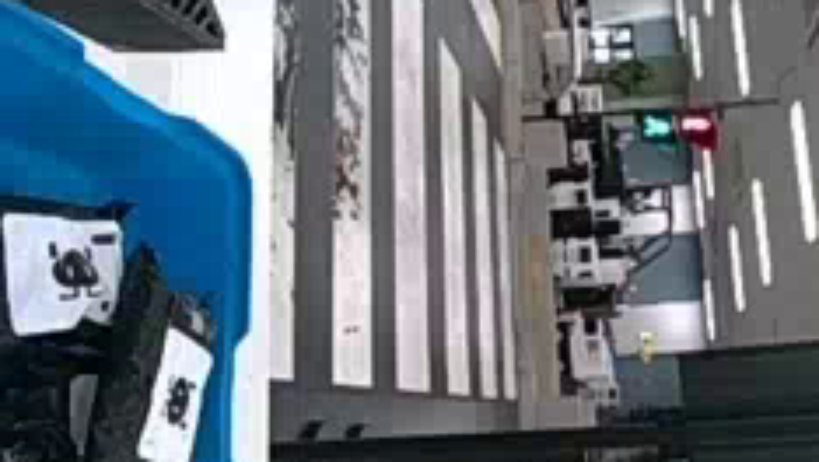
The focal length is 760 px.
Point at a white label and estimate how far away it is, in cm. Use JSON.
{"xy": [64, 253], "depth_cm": 36.8}
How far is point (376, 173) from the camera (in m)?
3.360
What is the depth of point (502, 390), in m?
6.044
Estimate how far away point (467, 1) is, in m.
5.806
